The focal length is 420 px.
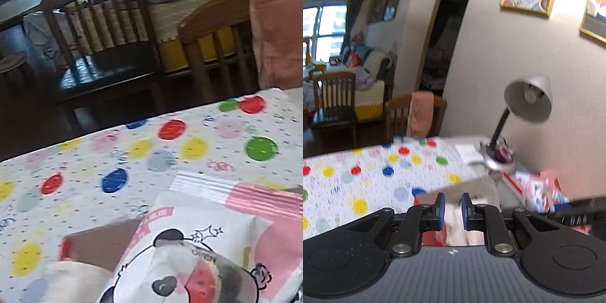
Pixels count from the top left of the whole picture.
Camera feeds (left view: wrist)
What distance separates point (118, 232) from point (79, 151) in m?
0.314

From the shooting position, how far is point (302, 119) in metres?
0.547

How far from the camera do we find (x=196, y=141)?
1.890 feet

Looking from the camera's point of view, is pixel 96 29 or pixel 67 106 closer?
pixel 67 106

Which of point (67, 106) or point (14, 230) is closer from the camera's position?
point (14, 230)

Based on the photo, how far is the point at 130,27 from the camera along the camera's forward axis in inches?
70.62

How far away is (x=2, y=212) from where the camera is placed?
0.591 m

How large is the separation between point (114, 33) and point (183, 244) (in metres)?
1.779

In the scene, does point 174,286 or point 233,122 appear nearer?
point 174,286

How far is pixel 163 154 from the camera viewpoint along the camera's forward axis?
0.576 m

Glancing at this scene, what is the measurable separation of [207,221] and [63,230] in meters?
0.402

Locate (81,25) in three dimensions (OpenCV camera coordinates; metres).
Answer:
(-0.305, -0.564, 1.795)

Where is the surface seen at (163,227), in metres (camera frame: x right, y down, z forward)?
(0.004, 0.026, 0.144)

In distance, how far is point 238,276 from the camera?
0.414ft

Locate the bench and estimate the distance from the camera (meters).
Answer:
[83, 192], 0.563 meters

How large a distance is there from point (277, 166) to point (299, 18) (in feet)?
1.945

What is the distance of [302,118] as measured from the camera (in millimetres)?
548

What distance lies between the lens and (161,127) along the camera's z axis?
629 millimetres
